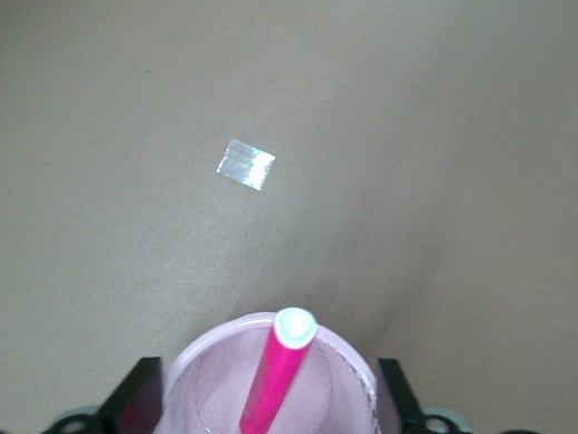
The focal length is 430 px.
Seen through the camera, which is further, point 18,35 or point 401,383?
point 18,35

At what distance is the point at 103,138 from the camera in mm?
254

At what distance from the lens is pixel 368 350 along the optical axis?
0.245m

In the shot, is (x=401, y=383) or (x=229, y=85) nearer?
(x=401, y=383)

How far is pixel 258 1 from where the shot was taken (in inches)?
10.74

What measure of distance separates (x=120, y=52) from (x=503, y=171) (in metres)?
0.247

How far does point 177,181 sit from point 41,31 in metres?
0.125

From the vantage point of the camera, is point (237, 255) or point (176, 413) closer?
point (176, 413)

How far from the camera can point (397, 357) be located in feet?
0.807

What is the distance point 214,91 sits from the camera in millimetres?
262

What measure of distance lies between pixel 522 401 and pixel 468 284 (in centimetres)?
7.2

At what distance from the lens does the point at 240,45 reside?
26.8 centimetres

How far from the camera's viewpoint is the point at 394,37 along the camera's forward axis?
0.902 feet

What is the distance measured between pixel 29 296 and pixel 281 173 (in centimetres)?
15.5

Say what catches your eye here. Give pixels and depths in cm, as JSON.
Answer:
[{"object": "pale pink cup", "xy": [196, 389], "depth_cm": 21.1}, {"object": "pink marker", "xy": [271, 383], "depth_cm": 14.9}]

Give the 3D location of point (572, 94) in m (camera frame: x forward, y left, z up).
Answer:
(0.277, -0.186, 0.080)

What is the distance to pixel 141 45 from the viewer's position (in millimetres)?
264

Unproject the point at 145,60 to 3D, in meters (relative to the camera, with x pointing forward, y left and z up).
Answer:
(0.262, 0.087, 0.095)
